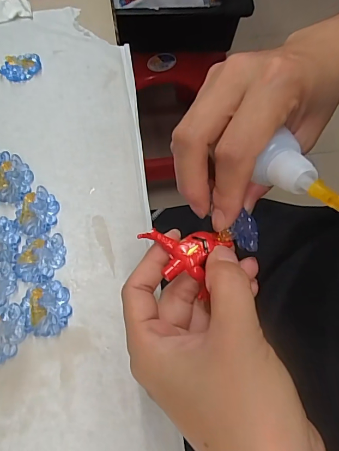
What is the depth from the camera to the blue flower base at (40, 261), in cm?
24.0
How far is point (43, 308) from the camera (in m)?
0.221
